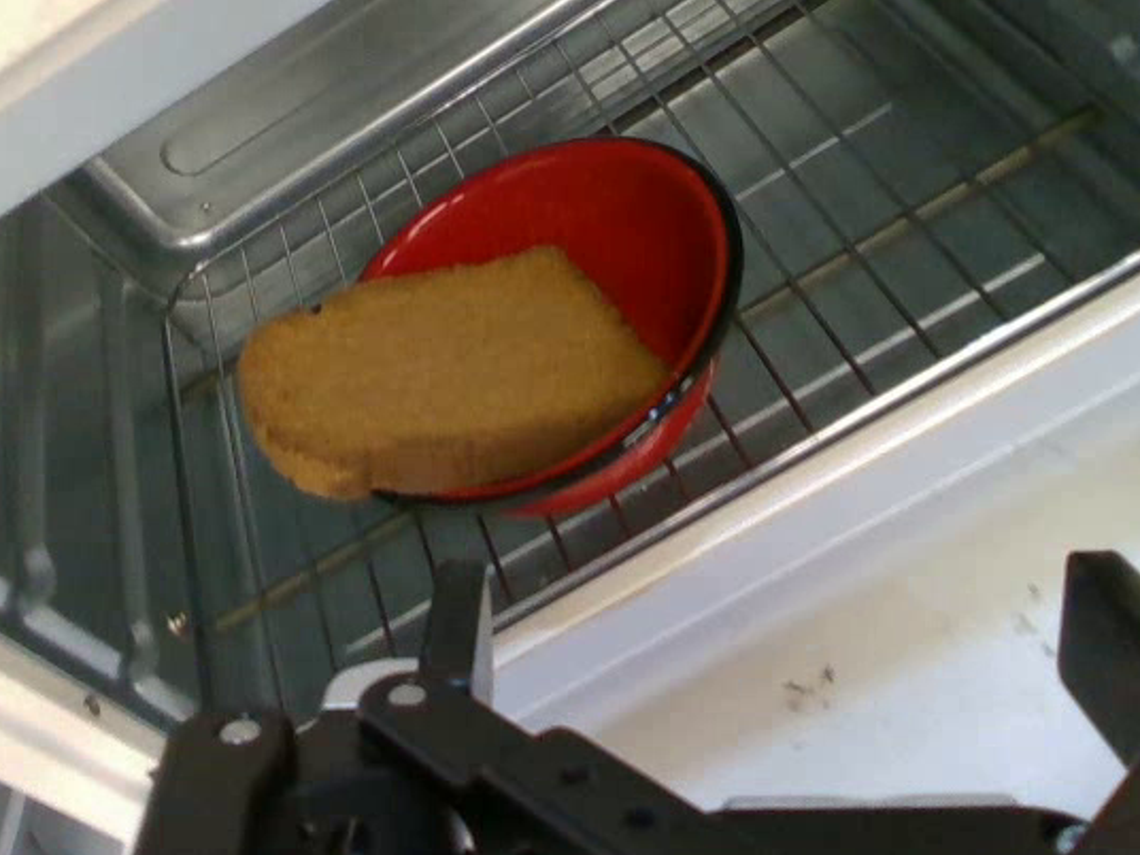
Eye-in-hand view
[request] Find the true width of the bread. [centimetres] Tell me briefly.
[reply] The width across the bread works out to 13.2 cm.
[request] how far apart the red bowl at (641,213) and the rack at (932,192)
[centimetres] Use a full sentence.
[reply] The real-world distance between the red bowl at (641,213) and the rack at (932,192) is approximately 11.4 cm.
